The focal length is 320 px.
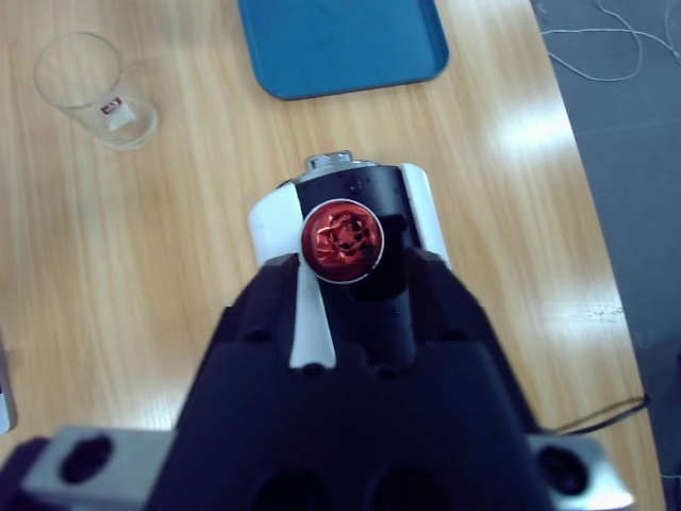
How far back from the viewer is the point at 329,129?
374 mm

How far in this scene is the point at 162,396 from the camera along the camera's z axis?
1.044ft

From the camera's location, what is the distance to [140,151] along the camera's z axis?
1.110 ft

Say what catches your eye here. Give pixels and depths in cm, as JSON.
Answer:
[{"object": "red capsule", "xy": [343, 240], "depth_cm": 12.1}]

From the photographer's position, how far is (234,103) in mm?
359

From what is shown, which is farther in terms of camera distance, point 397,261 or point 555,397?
point 555,397

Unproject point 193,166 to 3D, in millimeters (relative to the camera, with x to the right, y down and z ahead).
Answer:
(-172, -114, 345)

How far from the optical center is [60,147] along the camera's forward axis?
326mm

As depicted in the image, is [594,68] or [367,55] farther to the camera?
[594,68]

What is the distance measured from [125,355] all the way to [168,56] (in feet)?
1.081

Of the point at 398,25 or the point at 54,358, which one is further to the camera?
the point at 398,25

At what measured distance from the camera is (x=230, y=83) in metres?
0.361

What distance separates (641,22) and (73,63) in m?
2.352

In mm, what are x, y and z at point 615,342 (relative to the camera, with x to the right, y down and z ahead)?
(342, 93, 402)

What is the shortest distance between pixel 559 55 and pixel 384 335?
182.0 cm

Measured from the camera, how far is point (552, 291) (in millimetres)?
395

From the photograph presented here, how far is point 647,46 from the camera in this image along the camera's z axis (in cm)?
147.3

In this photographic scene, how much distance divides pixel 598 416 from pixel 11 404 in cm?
65.1
